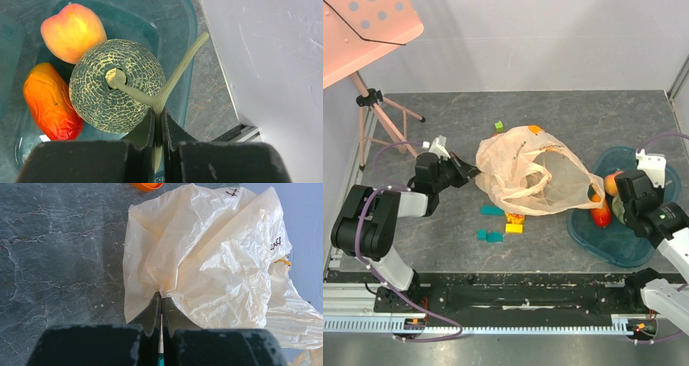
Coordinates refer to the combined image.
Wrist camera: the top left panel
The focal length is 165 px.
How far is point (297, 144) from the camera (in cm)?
32.8
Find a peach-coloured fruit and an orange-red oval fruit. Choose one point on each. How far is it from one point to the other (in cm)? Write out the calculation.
Peach-coloured fruit: at (72, 32), depth: about 20.3 cm
Orange-red oval fruit: at (51, 101), depth: about 20.9 cm
Gap in the image plane: about 9.1 cm
Depth gap = 20.9 - 20.3 = 0.6 cm
Straight-line distance = sqrt(gap in the image plane^2 + depth gap^2) = sqrt(9.1^2 + 0.6^2) = 9.1 cm
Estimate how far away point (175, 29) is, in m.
0.28
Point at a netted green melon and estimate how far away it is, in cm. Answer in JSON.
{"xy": [116, 85], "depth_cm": 15.2}
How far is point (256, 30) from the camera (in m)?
0.32
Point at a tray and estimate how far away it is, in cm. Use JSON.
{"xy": [174, 23], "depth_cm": 28.2}
